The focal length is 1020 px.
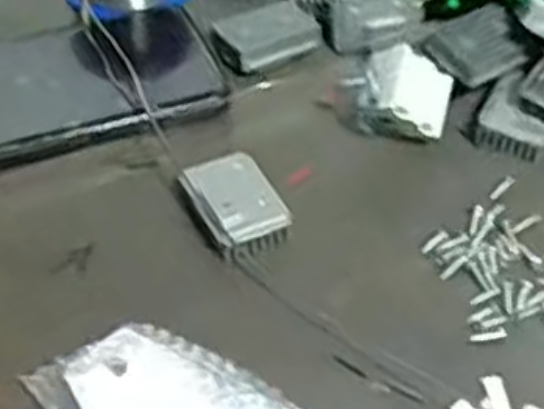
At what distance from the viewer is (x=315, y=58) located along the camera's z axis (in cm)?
49.9

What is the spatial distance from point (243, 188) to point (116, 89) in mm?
87

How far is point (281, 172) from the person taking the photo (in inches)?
17.74

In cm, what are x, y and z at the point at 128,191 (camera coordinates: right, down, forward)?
(-6.1, -0.6, 43.6)

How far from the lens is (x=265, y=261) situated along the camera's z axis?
41.7 cm

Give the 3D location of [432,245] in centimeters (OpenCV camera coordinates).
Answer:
(6.7, 1.7, 42.4)

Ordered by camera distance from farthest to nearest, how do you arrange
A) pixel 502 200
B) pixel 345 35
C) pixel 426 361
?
pixel 345 35 > pixel 502 200 > pixel 426 361

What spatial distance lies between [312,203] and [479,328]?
90 mm

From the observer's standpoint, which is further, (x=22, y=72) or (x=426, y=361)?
(x=22, y=72)

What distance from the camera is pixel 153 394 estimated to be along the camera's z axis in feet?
1.153

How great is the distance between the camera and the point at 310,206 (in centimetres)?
43.8

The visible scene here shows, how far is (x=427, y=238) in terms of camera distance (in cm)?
42.6

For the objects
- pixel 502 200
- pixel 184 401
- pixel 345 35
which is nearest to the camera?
pixel 184 401

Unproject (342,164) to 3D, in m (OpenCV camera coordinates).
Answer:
(0.031, -0.018, 0.457)

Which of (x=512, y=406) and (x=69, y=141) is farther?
(x=69, y=141)

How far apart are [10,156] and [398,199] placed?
16.8cm

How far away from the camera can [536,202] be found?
1.449ft

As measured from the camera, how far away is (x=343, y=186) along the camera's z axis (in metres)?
0.447

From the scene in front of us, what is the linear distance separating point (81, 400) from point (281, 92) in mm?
180

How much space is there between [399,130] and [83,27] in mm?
160

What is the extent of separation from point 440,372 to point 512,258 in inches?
2.64

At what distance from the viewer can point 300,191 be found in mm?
446

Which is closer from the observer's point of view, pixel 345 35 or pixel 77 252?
pixel 77 252
